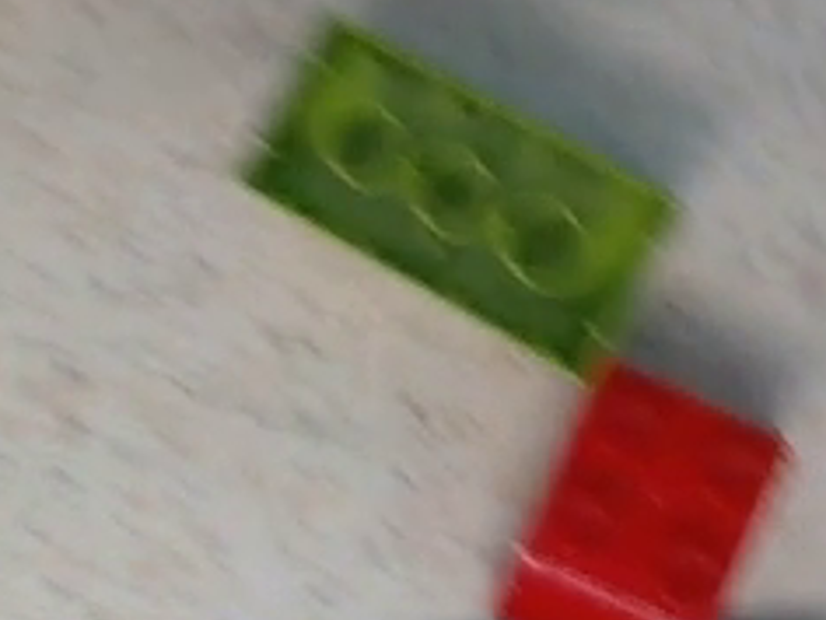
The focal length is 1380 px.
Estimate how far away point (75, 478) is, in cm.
23.9
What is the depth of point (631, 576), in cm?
20.4
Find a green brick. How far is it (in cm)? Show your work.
Pixel: (505, 218)
Edge pixels: (284, 101), (635, 290)
Size in the image = √((635 - 284)² + (290 - 101)²) = 399 px
Actual size ≈ 6.3 cm
Depth = focal length × actual size / size in the image = 1380 × 6.3 / 399 = 21.8 cm
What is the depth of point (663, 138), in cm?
23.1
